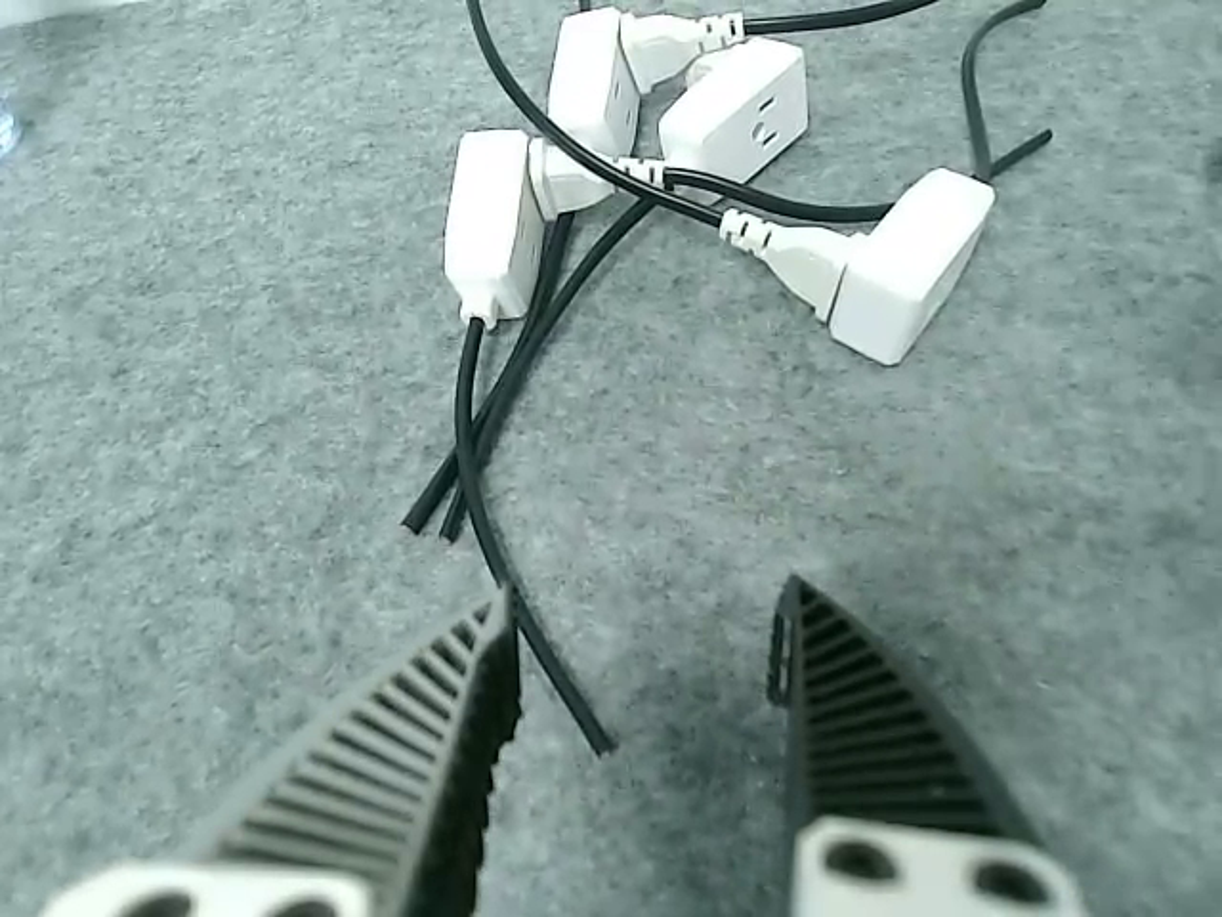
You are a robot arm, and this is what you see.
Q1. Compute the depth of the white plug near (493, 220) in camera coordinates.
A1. 24.1cm

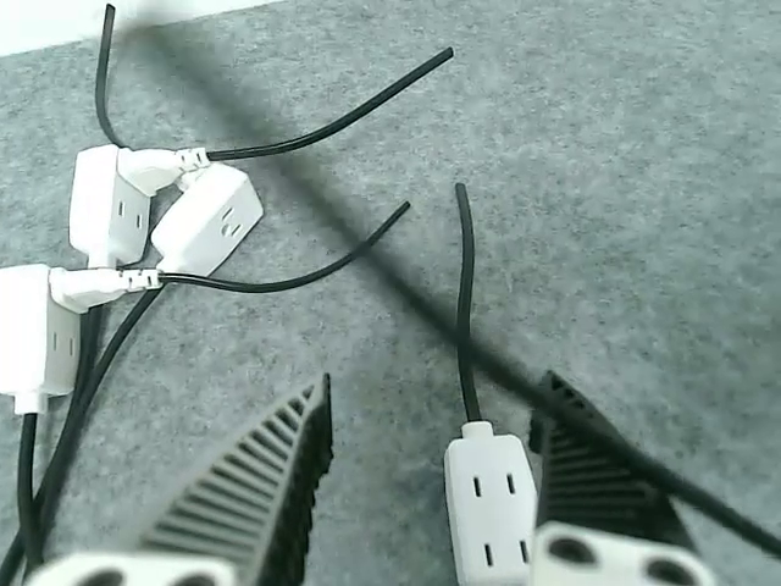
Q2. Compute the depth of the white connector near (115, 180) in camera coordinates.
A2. 24.4cm

